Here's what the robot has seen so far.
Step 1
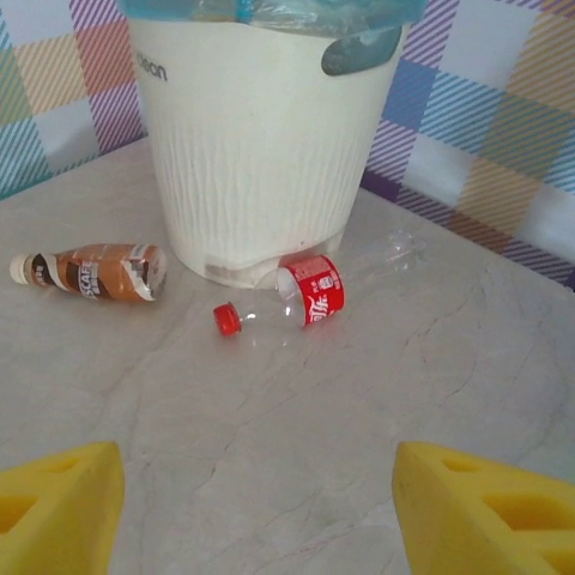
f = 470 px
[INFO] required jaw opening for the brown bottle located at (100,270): 53 millimeters
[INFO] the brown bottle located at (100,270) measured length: 171 millimeters
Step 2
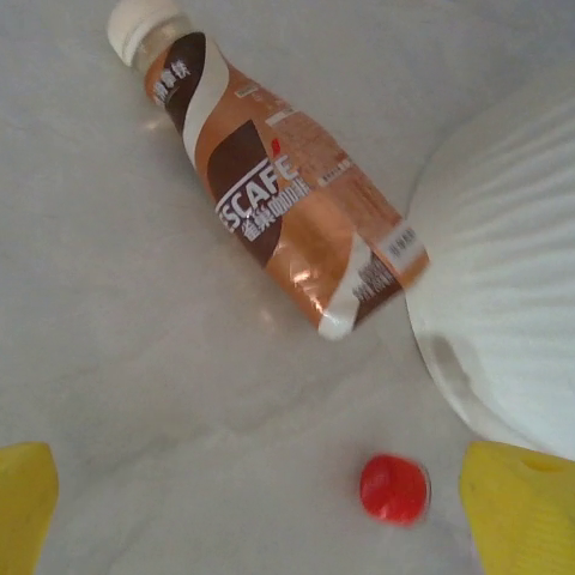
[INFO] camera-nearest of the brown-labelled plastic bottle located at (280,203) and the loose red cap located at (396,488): the brown-labelled plastic bottle
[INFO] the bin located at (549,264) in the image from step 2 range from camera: 174 millimeters
